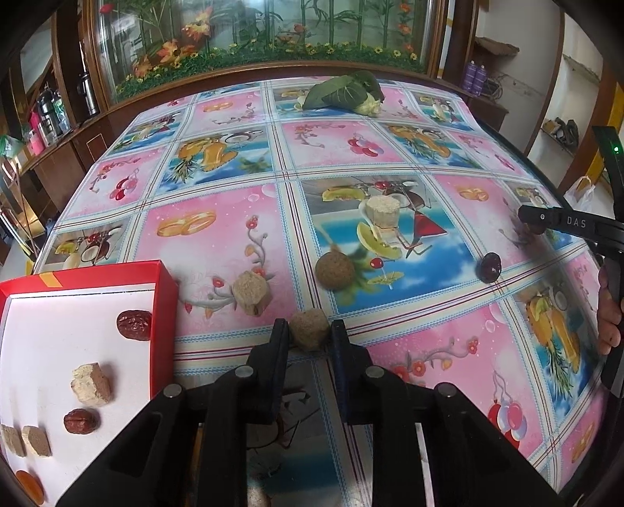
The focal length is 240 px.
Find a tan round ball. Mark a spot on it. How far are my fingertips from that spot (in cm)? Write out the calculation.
Where the fingertips would meet: at (309, 326), depth ≈ 13.1 cm
Tan round ball: at (334, 270), depth ≈ 13.0 cm
Forward = object depth − fingertip depth = 13.0 − 13.1 = -0.1 cm
Right of the fingertips ≈ 1.4 cm
Down from the fingertips ≈ -3.1 cm
Straight-line distance = √(forward² + right² + down²) = √((-0.1)² + 1.4² + (-3.1)²) = 3.4 cm
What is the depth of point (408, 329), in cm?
12.9
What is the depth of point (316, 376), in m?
0.11
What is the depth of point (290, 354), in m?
0.12
